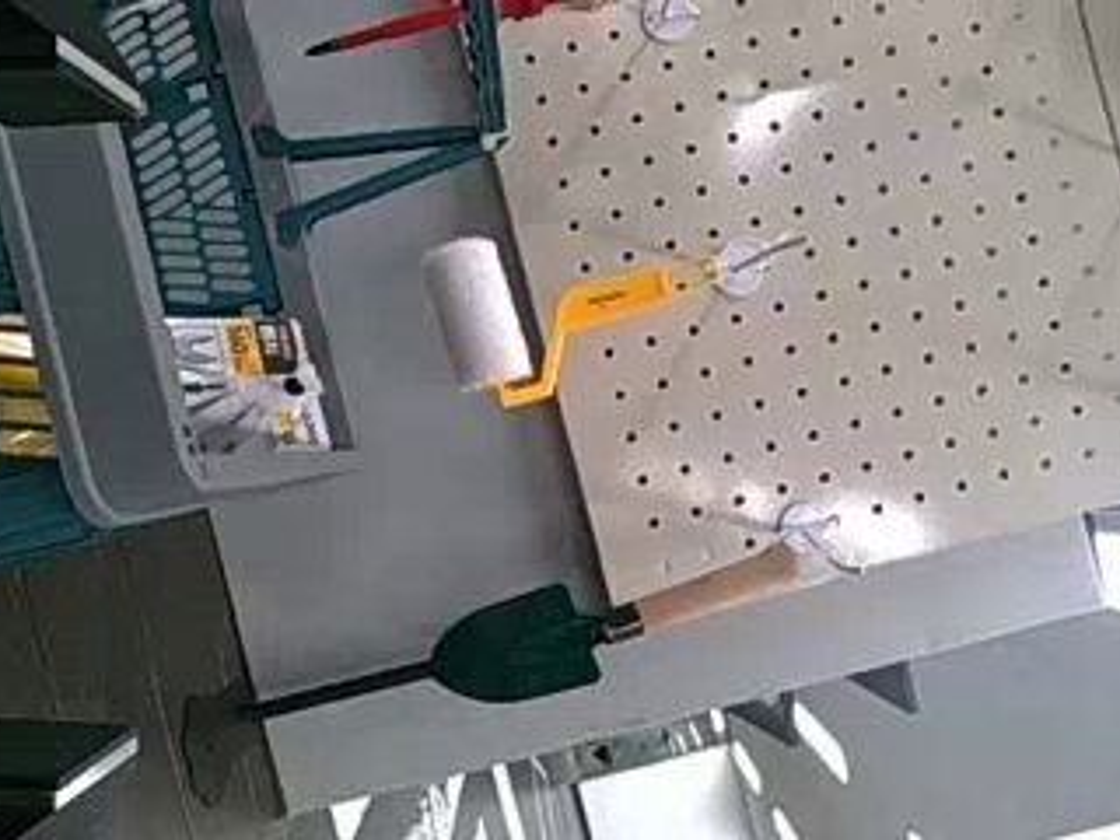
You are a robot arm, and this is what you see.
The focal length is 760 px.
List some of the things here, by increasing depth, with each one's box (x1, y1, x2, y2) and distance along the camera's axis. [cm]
yellow paint roller: [424, 234, 805, 410]; 40.4 cm
white hook: [710, 234, 808, 298]; 49.7 cm
white hook: [777, 500, 864, 574]; 49.9 cm

